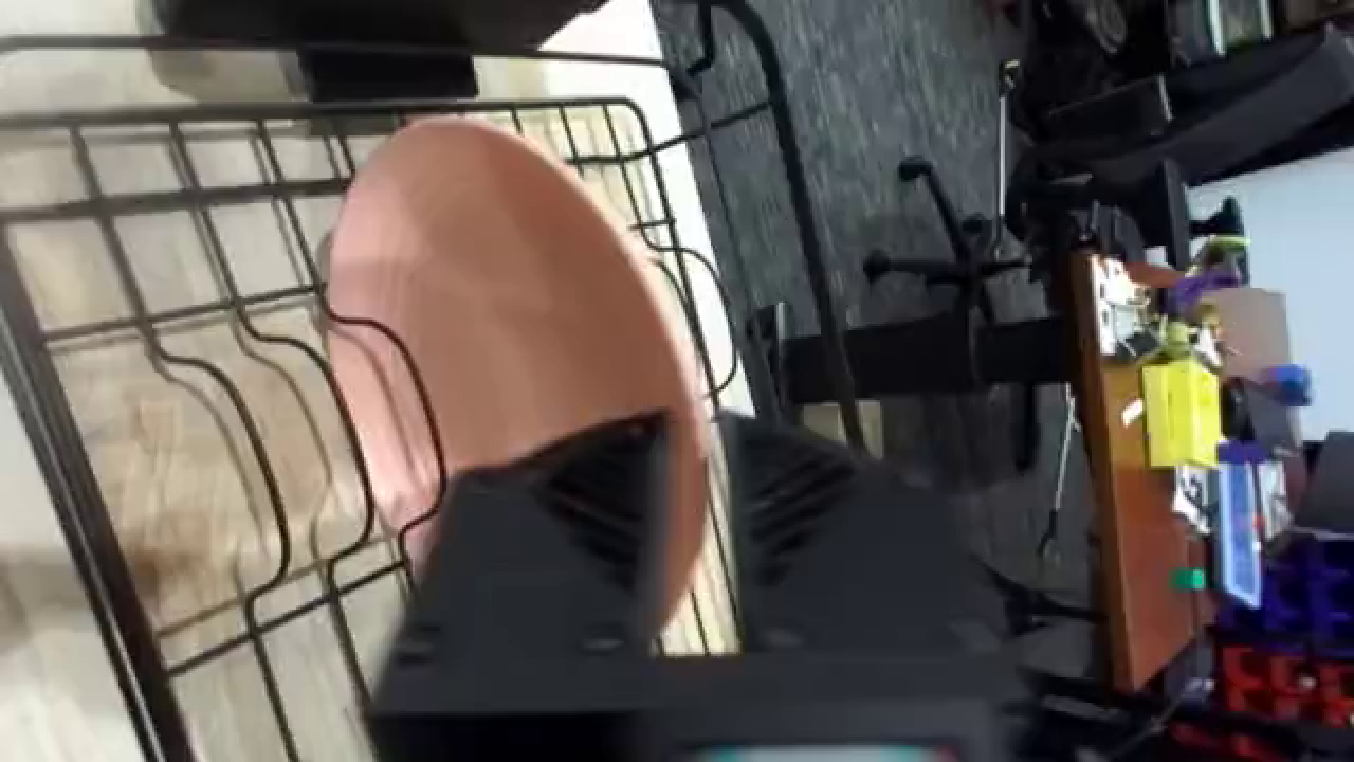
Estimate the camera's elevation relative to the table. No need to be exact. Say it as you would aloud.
Three hundred ten millimetres.

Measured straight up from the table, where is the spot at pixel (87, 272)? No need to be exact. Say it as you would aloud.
Zero millimetres.

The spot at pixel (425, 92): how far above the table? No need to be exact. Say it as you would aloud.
Thirty-two millimetres.

